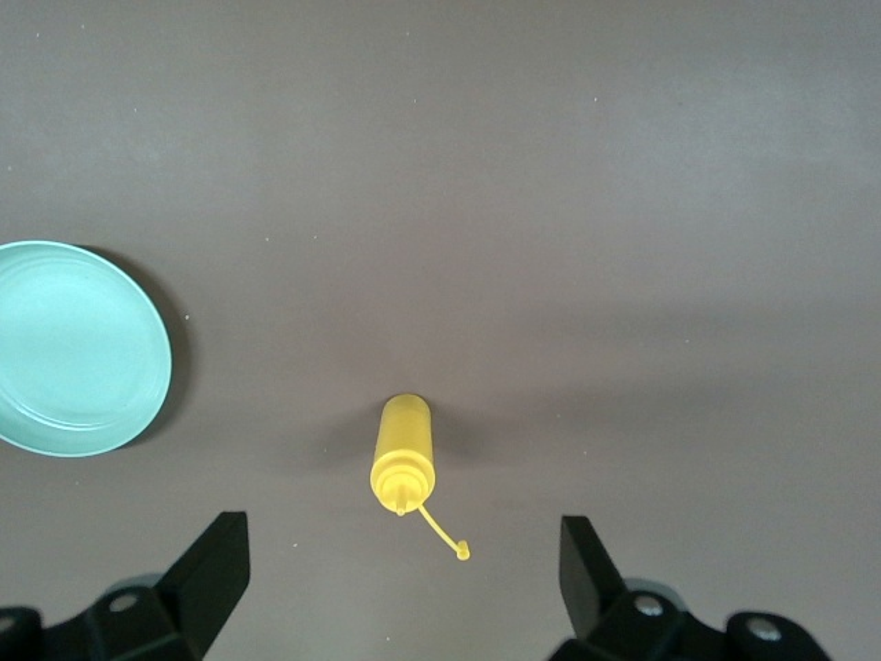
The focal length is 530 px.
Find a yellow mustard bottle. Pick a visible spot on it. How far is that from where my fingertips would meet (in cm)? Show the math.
Where the fingertips would meet: at (408, 526), depth: about 16.4 cm
Yellow mustard bottle: at (402, 464), depth: about 38.0 cm
Ahead = object depth - fingertip depth = 38.0 - 16.4 = 21.6 cm
Right of the fingertips: about -1.9 cm
Down from the fingertips: about 3.4 cm
Straight-line distance = sqrt(ahead^2 + right^2 + down^2) = sqrt(21.6^2 + (-1.9)^2 + 3.4^2) = 21.9 cm
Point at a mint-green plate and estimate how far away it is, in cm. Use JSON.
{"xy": [77, 347], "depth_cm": 48.9}
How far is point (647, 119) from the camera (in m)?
0.472
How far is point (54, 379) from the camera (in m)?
0.495
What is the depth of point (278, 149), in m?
0.464
